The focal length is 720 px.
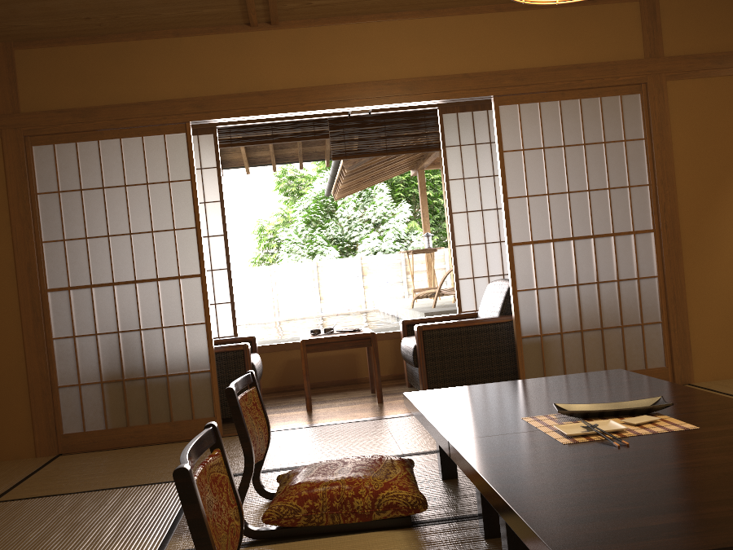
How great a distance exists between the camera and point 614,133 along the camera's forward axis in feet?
26.7

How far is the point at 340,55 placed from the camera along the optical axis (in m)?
4.50

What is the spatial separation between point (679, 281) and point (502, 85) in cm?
168

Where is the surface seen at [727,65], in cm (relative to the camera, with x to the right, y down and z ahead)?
(230, -133, 470)

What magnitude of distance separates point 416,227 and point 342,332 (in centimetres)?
1444

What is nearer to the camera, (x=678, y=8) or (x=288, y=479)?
(x=288, y=479)

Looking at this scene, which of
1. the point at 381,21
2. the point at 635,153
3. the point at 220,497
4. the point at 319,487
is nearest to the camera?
the point at 220,497

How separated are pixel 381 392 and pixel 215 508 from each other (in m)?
3.42

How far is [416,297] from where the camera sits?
27.3 feet

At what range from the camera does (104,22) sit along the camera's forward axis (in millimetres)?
4177

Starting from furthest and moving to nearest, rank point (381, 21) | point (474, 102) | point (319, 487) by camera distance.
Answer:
point (474, 102) > point (381, 21) > point (319, 487)

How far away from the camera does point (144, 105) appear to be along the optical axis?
4.37m

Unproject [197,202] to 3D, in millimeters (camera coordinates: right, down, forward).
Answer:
(-1037, -444, 4420)

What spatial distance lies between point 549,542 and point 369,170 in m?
8.17

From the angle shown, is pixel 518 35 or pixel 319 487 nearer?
pixel 319 487

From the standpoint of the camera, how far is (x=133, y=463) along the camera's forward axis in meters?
3.90

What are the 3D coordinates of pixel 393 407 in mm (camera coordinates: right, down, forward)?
(182, 888, 4810)

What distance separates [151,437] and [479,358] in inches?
86.1

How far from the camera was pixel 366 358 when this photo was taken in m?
6.17

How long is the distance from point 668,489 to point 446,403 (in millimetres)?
1307

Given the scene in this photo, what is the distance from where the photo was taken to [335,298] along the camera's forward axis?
12.2m

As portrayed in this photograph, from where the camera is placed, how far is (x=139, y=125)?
14.4ft
